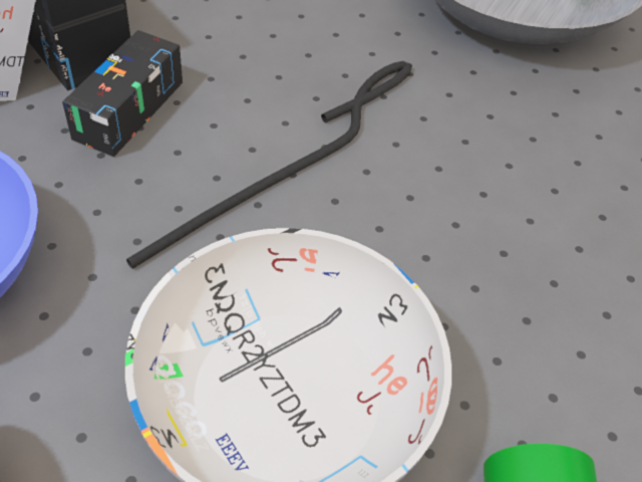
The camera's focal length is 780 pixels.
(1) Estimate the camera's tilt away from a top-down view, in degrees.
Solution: 39°
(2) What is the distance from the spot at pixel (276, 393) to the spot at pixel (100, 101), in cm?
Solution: 18 cm
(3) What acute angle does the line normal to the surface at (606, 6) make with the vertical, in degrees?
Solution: 42°
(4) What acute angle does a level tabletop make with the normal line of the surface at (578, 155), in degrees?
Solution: 90°
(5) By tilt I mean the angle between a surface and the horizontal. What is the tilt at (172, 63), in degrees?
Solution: 90°
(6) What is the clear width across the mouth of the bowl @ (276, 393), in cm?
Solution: 12 cm
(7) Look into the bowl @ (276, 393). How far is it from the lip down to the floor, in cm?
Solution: 3 cm
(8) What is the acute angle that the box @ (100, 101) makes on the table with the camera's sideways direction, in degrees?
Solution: 65°
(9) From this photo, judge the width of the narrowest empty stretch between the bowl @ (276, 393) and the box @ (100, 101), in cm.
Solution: 11 cm
